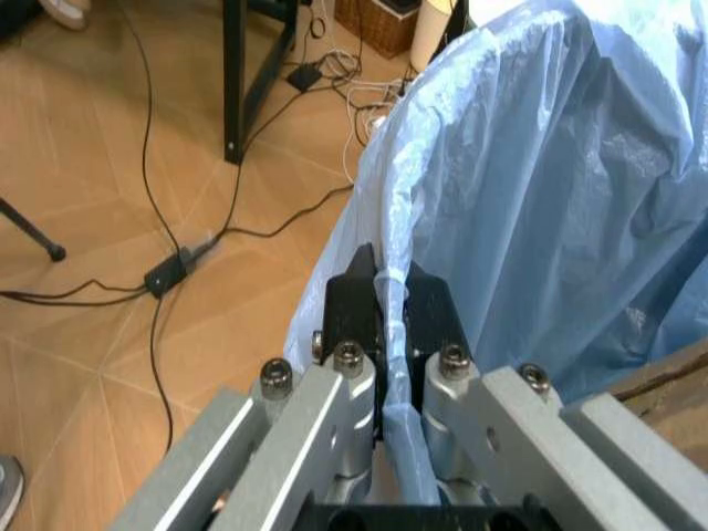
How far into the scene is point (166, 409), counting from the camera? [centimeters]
approx. 79.5cm
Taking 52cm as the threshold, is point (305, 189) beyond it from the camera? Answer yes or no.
yes
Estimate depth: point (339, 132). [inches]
approx. 57.6in
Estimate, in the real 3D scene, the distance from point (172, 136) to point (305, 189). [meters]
approx. 0.479m
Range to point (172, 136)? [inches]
approx. 48.1in
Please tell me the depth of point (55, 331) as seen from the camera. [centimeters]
approx. 81.8cm
